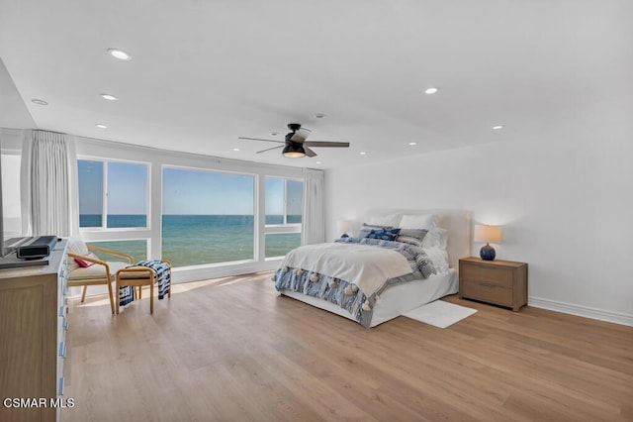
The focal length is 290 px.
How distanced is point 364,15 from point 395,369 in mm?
2539

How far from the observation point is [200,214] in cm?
1252

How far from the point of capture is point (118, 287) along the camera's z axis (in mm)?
3658

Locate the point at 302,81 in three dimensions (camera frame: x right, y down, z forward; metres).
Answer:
(-0.12, -1.05, 2.39)

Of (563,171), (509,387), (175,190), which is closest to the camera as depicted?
(509,387)

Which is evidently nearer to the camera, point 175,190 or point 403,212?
point 403,212

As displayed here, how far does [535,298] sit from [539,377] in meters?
2.18

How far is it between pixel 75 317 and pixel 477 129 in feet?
17.7

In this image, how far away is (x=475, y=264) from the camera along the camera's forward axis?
4.23m

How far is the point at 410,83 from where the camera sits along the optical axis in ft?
7.91

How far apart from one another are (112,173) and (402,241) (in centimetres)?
859

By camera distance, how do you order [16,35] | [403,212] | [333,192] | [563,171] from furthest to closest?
[333,192] → [403,212] → [563,171] → [16,35]

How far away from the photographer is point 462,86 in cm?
246

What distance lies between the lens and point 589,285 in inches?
144

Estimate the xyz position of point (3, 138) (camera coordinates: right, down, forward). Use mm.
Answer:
(-2151, -500, 2025)

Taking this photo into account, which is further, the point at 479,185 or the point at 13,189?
the point at 479,185

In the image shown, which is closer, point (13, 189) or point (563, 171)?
point (13, 189)

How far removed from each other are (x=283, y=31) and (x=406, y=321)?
3.24 m

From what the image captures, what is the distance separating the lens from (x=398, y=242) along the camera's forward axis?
4562 mm

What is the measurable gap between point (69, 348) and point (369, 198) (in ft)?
16.8

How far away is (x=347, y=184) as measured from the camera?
6.77 metres

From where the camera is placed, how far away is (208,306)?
157 inches

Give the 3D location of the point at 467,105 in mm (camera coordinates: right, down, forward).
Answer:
(1480, -1034, 2893)
